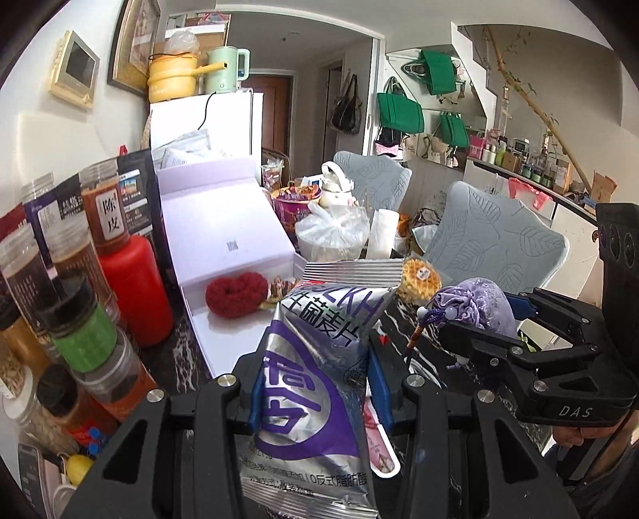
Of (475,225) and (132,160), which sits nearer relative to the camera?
(132,160)

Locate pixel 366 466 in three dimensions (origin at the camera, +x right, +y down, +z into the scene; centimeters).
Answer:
(1.7, 7.0, 6.6)

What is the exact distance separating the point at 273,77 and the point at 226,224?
389.6 cm

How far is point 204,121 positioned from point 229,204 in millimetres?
669

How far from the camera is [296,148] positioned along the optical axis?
347.8 cm

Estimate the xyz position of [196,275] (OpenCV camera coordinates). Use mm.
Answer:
(-198, 9, 366)

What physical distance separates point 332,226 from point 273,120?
3.770 m

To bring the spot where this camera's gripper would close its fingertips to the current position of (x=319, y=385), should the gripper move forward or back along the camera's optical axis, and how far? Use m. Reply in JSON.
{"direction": "back", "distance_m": 0.043}

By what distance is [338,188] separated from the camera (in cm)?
62.3

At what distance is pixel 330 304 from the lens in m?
0.097

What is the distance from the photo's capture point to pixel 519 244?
513 mm

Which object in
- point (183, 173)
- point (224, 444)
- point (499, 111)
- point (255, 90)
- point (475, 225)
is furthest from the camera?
point (255, 90)

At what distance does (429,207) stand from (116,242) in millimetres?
2211

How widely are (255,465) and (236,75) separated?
1251mm

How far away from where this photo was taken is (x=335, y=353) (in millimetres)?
96

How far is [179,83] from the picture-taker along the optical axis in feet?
2.154

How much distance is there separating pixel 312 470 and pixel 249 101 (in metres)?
1.178

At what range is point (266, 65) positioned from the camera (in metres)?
2.612

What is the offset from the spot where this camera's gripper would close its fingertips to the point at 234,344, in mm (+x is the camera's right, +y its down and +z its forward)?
(-122, 74, 203)

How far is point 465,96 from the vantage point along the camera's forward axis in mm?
1875

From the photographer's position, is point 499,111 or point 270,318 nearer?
point 270,318

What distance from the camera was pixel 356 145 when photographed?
79.69 inches

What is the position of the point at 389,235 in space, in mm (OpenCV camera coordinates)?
(150, -74, 500)

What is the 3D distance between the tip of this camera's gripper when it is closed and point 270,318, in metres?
0.270

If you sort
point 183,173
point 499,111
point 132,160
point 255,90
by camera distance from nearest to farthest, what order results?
1. point 132,160
2. point 183,173
3. point 499,111
4. point 255,90

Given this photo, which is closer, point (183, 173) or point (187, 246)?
point (187, 246)

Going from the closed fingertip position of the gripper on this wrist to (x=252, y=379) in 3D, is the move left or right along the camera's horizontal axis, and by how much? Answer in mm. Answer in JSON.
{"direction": "left", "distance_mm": 23}
